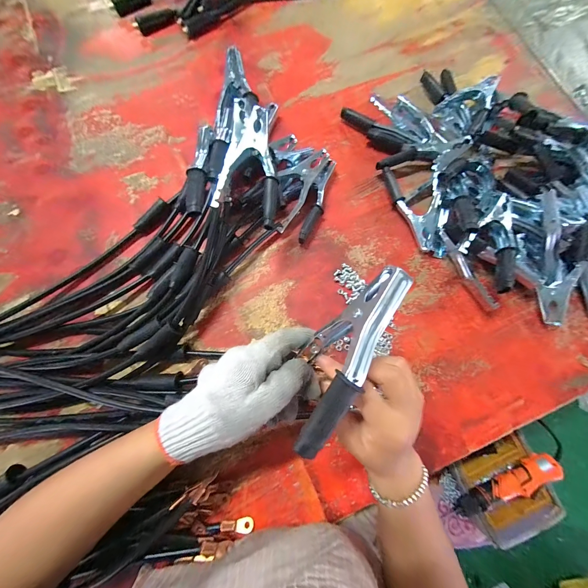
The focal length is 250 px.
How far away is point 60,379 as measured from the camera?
0.33 meters

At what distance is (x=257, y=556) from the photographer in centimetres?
21.1

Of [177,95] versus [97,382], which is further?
[177,95]

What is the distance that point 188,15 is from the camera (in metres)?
0.48

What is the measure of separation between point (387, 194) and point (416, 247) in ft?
0.32

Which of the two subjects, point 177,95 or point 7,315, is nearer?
point 7,315

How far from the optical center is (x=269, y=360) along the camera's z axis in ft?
0.69

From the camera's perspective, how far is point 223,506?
30.4 cm

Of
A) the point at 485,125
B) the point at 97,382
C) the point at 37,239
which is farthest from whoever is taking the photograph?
the point at 485,125

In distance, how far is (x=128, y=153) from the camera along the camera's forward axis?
43.1cm

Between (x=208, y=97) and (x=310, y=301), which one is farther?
(x=208, y=97)

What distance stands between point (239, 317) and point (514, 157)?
1.807 ft

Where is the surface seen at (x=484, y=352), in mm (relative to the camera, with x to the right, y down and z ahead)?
(272, 84, 358)

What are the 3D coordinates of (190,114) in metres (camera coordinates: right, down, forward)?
(-0.186, -0.322, 0.451)

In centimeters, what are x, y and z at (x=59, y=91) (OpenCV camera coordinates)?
(-42.5, -36.8, 45.5)

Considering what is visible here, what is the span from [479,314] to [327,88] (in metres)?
0.47

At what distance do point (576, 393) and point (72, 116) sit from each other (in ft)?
2.99

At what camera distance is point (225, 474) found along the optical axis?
0.31m

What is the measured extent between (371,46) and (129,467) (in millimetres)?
755

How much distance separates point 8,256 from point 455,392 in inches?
27.24

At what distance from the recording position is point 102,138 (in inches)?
17.08

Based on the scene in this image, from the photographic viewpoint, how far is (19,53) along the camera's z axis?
47.8cm

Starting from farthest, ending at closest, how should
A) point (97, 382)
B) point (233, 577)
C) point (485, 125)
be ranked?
point (485, 125) → point (97, 382) → point (233, 577)
